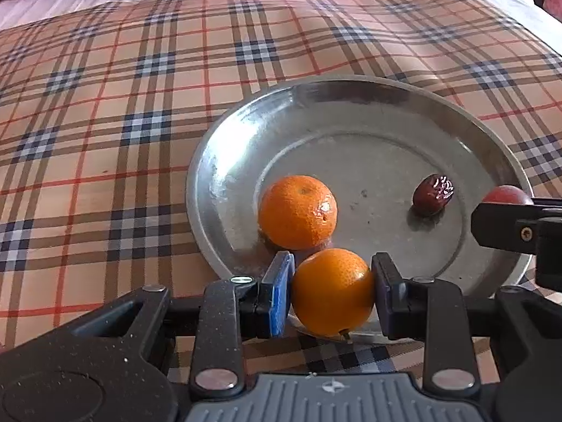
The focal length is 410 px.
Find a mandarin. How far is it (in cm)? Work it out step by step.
Location: (297, 219)
Edge pixels: (259, 208), (336, 219)
Span in pixels = sqrt((336 - 259)^2 + (219 - 208)^2) = 78 px
Actual span: about 4.2 cm
Depth = focal length * actual span / span in pixels = 410 * 4.2 / 78 = 22.1 cm
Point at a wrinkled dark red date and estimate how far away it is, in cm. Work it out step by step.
Location: (433, 194)
Edge pixels: (417, 215), (446, 176)
Span in pixels = sqrt((446 - 417)^2 + (215 - 176)^2) = 49 px
Actual span: about 3.1 cm
Depth = focal length * actual span / span in pixels = 410 * 3.1 / 49 = 25.9 cm
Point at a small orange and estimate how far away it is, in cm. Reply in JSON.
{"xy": [333, 290], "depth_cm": 12.6}
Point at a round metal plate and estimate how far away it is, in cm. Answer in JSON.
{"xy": [229, 151], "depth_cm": 25.3}
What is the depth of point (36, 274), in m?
0.182
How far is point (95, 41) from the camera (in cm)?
37.3
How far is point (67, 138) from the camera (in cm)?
26.5
